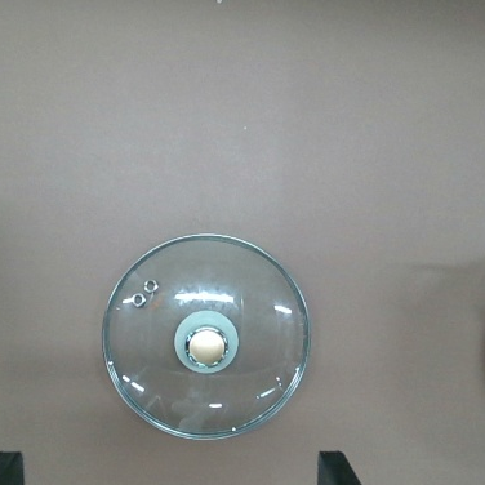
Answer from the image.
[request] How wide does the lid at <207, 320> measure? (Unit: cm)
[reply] Around 24.0 centimeters, I'd say.
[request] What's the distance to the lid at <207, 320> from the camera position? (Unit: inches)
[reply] The lid at <207, 320> sits about 22.7 inches away.
